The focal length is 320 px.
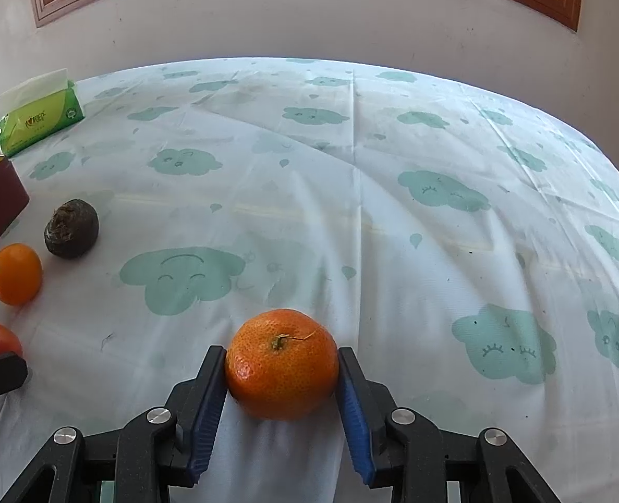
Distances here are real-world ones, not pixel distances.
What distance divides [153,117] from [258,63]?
0.242 meters

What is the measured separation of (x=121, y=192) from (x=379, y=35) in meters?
0.671

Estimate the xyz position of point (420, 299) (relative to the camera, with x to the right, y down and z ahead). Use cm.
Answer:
(5.5, 2.3, 15.2)

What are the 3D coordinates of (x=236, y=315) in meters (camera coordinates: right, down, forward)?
(-0.033, 0.029, 0.142)

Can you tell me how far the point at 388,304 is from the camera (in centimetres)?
14.9

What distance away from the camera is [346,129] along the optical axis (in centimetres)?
28.1

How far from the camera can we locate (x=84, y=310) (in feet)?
0.452

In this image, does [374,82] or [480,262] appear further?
[374,82]

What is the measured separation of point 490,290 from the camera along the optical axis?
15.6 centimetres

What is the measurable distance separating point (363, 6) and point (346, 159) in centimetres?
58.8

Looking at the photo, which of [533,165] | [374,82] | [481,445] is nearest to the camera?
[481,445]

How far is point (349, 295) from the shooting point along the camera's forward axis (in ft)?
0.497

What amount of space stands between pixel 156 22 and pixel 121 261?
81.4 cm

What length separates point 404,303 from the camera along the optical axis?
150mm

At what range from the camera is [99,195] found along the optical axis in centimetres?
20.8

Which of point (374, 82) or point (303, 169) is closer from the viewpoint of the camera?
point (303, 169)

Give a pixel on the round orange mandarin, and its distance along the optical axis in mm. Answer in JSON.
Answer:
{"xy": [281, 365], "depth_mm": 95}

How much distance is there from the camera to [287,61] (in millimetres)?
472
